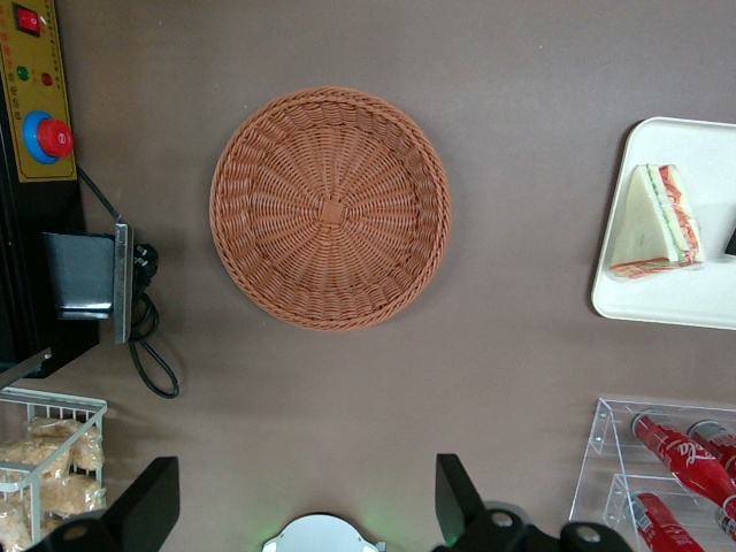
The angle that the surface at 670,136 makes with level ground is 1 degree.
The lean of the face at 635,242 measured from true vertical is 4 degrees.
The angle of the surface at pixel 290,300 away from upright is 36 degrees.
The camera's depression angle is 76 degrees.
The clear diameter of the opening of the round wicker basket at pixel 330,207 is 27.6 cm.
